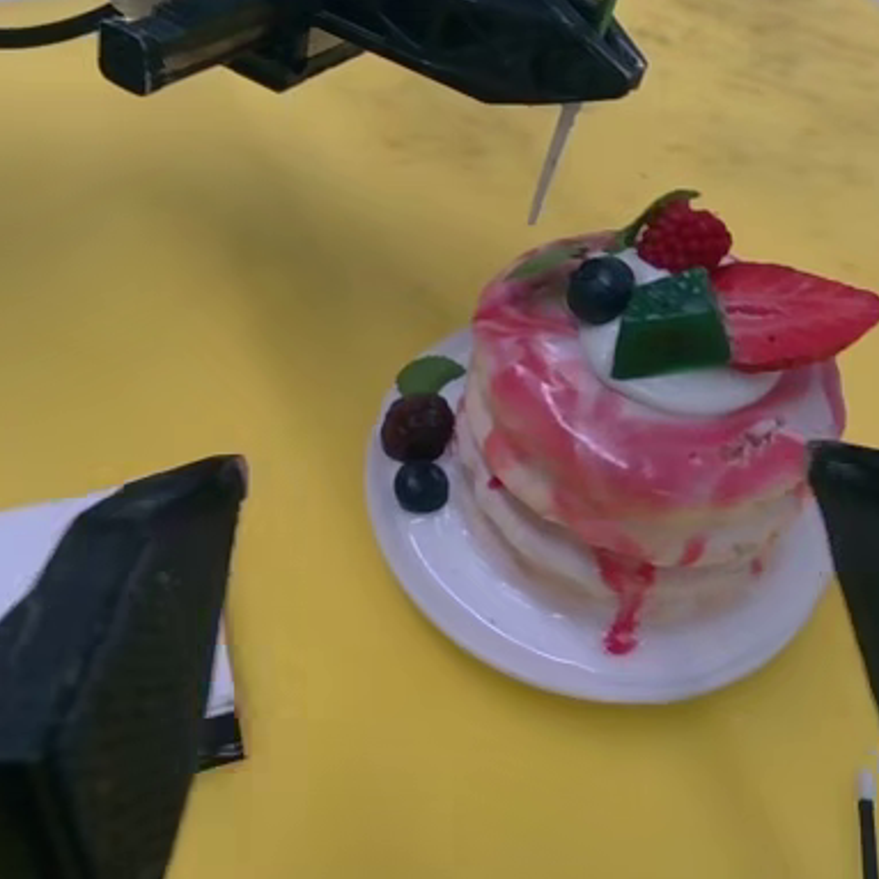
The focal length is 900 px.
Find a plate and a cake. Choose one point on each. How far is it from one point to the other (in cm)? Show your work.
Plate: pixel (467, 584), depth ≈ 21.6 cm
Cake: pixel (650, 377), depth ≈ 18.1 cm
Gap across the image ≈ 6.1 cm
Depth gap = 21.6 - 18.1 = 3.5 cm
Total distance = √(gap across the image² + depth gap²) = √(6.1² + 3.5²) = 7.0 cm
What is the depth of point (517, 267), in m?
0.207
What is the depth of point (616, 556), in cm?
19.5
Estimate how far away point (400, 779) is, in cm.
19.8
